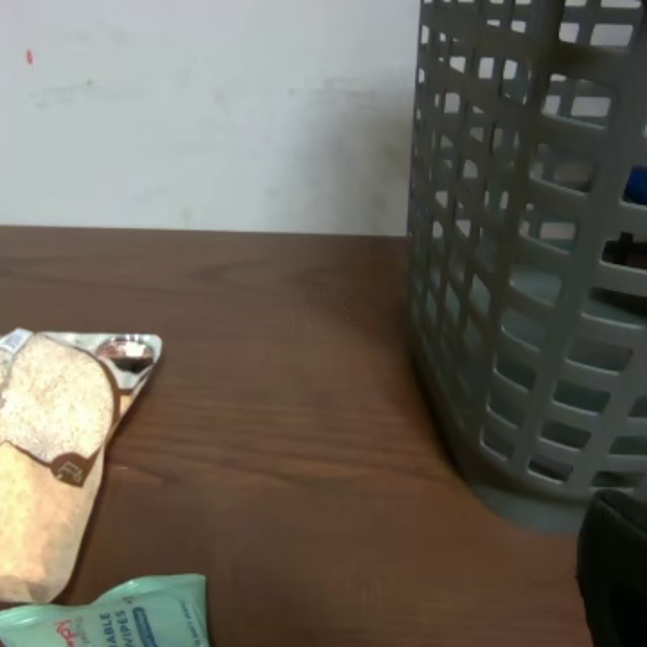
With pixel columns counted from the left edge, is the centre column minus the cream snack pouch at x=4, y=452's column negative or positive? positive
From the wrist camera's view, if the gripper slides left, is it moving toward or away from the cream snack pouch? toward
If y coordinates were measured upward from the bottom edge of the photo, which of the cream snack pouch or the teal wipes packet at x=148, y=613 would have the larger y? the cream snack pouch
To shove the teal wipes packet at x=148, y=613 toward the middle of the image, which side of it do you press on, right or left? left
